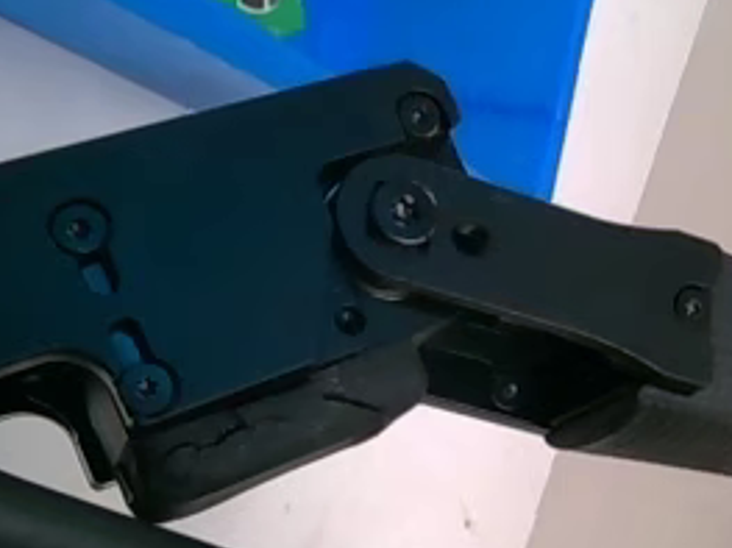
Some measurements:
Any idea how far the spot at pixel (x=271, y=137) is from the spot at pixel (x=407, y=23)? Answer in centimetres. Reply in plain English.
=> The spot at pixel (x=271, y=137) and the spot at pixel (x=407, y=23) sit about 27.1 centimetres from each other.
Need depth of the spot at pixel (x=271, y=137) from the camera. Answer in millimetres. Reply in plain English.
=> Along the camera's viewing axis, the spot at pixel (x=271, y=137) is 88 millimetres out.
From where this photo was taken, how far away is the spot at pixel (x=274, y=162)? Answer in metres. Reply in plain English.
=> Looking through the camera, the spot at pixel (x=274, y=162) is about 0.088 metres away.
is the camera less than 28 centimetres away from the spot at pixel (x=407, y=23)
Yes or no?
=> No
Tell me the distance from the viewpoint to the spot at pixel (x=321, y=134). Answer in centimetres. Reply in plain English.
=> The camera is separated from the spot at pixel (x=321, y=134) by 9.0 centimetres.
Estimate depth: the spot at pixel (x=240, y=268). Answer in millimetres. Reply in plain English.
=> In this image, the depth of the spot at pixel (x=240, y=268) is roughly 85 millimetres.
